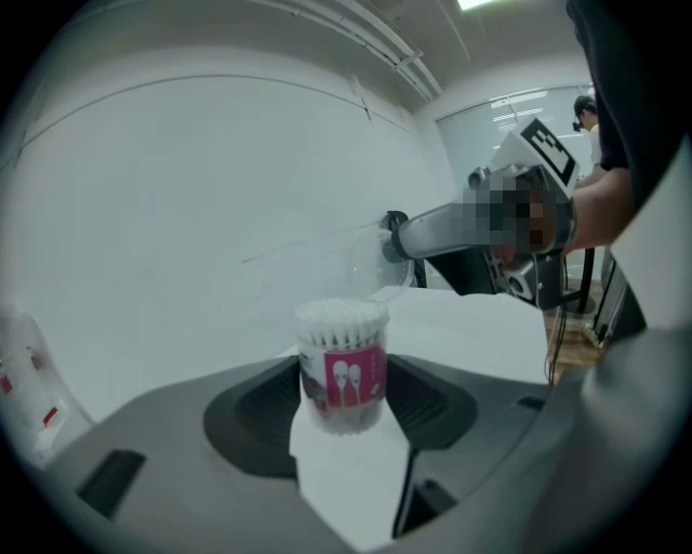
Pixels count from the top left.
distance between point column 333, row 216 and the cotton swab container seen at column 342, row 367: 35 inches.
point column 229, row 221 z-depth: 22 inches.
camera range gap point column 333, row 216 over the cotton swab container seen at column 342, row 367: 32 inches.
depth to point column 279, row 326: 28 inches.
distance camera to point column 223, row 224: 21 inches.
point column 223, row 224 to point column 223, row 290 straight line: 10 inches.
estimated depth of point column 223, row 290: 22 inches.
